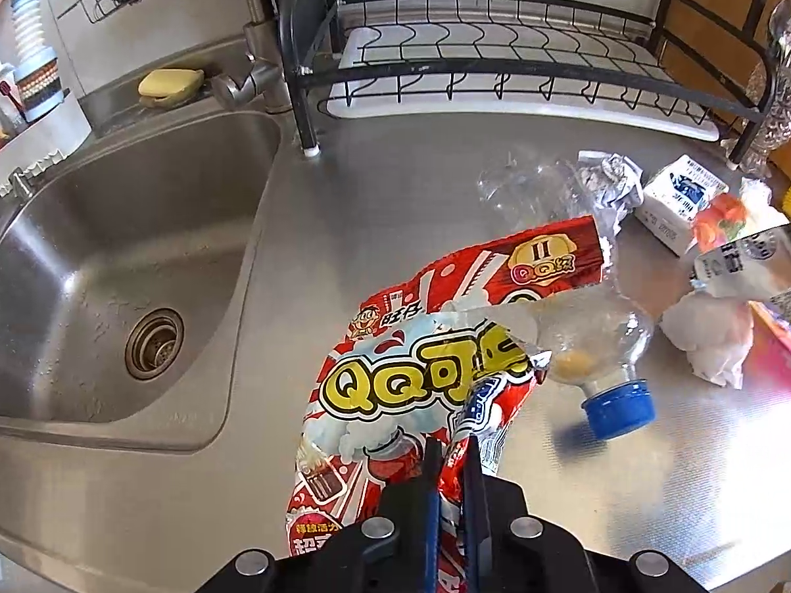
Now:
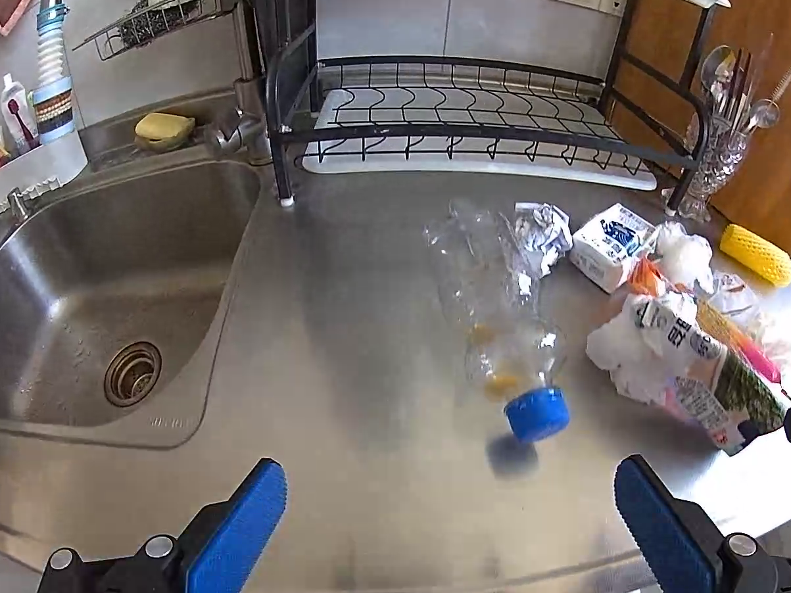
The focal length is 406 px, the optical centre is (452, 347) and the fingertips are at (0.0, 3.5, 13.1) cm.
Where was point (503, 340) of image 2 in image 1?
[581, 320]
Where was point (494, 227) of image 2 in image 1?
[560, 179]
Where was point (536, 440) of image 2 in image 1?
[616, 436]
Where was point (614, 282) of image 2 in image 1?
[685, 244]
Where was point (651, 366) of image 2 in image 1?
[731, 347]
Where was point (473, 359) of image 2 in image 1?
[545, 340]
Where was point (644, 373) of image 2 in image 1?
[724, 355]
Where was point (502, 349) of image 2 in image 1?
[579, 330]
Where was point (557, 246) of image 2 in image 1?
[627, 202]
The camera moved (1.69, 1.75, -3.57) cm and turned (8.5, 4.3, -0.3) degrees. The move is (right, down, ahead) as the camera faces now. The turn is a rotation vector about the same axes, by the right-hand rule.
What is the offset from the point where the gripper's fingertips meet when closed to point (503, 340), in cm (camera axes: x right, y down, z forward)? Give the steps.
Match in image 1: (581, 320)
Lens distortion: too large to triangulate
Estimated depth ≈ 20.5 cm
Right of the camera = (x − centre x) × depth / focal length = (503 − 452) × 20.5 / 406 = 2.6 cm
Down from the camera = (y − centre y) × depth / focal length = (340 − 347) × 20.5 / 406 = -0.4 cm
Offset = (right, down, depth) − fingertips = (2.6, -0.4, 20.5) − (0.0, 3.5, 13.1) = (2.6, -3.9, 7.4) cm
Between the fingers? no
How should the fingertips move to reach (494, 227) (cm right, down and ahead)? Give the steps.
Match in image 1: (560, 179)
Lens distortion: too large to triangulate
Estimated depth ≈ 24.6 cm
Right of the camera ≈ 2.6 cm
Down from the camera ≈ -7.6 cm
Offset = (right, down, depth) − fingertips = (2.6, -7.6, 24.6) − (0.0, 3.5, 13.1) = (2.6, -11.1, 11.5) cm
Between the fingers? no
